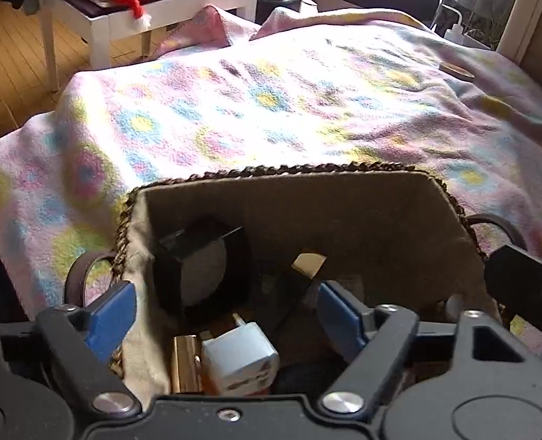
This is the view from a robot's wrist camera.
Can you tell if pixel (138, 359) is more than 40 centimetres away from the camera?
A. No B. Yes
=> A. No
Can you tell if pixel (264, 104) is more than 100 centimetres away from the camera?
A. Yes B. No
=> B. No
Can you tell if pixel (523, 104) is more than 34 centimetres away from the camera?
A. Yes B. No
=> A. Yes
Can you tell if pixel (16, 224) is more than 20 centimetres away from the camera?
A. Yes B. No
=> A. Yes
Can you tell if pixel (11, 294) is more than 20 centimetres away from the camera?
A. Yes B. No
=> A. Yes
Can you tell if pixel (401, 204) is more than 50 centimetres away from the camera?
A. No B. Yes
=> A. No
